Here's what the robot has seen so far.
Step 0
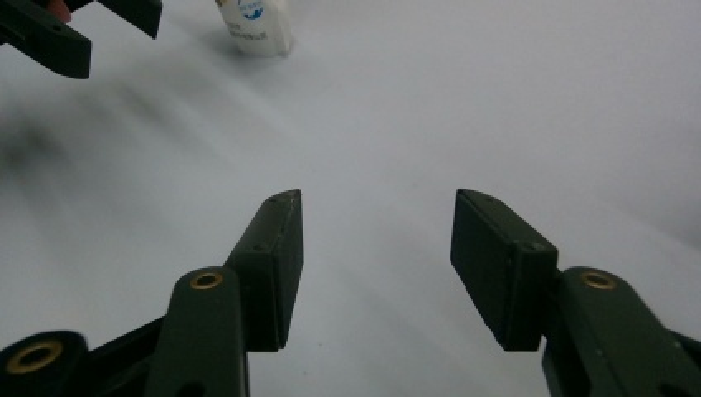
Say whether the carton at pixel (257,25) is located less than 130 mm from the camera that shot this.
no

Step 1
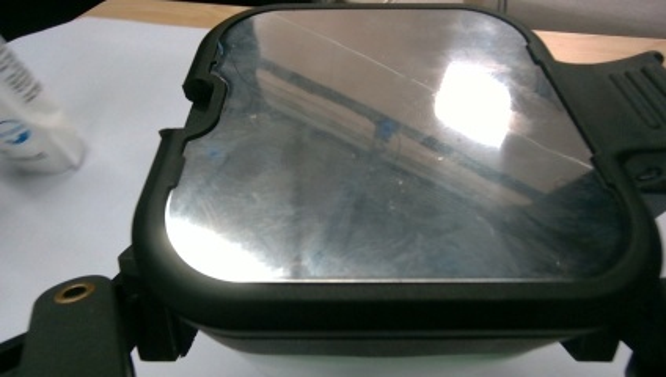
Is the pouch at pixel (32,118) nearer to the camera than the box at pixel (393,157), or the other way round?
box

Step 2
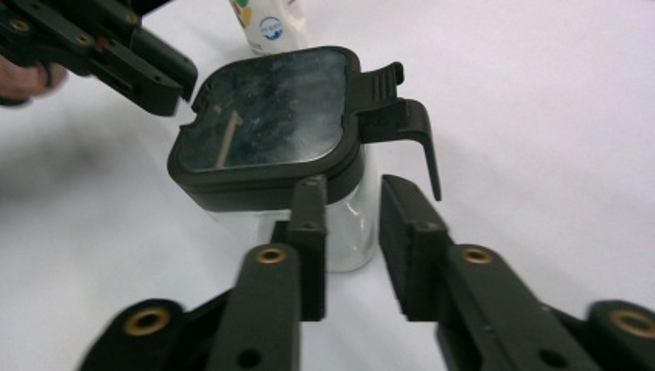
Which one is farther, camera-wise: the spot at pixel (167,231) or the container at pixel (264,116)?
spot at pixel (167,231)

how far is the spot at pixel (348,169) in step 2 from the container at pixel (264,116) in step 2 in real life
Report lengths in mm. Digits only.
48

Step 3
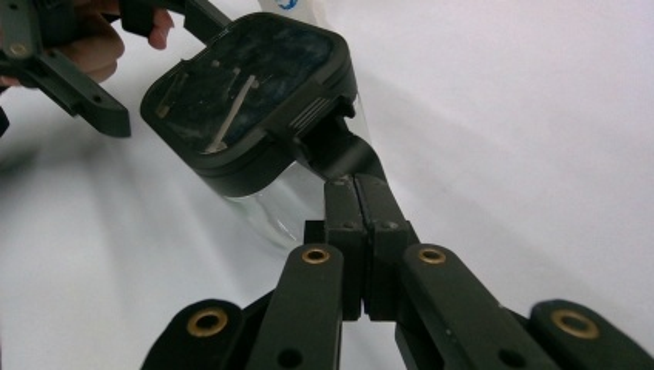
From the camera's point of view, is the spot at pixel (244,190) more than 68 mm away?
yes

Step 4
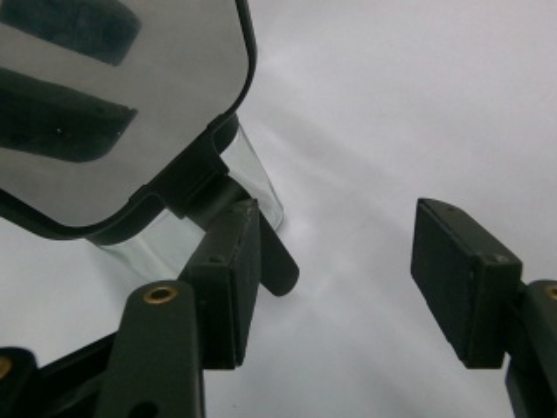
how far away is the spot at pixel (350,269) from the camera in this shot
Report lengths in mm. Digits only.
173

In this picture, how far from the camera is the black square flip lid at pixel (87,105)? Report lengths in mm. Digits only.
80

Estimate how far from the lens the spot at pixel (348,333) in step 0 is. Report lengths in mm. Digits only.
161

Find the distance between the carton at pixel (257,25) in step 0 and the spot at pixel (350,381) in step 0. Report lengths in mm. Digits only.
253

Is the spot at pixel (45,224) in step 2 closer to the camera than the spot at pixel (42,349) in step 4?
no

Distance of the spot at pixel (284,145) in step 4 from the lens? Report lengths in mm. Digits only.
231

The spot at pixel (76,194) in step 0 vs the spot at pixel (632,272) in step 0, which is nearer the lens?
spot at pixel (632,272) in step 0

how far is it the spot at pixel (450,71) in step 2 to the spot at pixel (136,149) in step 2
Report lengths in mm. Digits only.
260

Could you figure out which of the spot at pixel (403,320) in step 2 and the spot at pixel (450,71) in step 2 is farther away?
spot at pixel (450,71) in step 2

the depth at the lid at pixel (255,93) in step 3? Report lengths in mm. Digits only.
118

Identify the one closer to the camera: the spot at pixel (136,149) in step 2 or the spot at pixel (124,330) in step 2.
spot at pixel (124,330) in step 2

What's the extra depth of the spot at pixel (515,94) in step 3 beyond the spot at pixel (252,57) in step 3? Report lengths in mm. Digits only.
65

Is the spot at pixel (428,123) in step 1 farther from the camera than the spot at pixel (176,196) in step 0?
no

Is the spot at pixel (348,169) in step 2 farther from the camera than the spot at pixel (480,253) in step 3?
no

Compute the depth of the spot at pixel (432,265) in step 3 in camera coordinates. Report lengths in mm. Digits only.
66

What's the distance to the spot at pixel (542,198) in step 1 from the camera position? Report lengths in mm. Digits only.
71

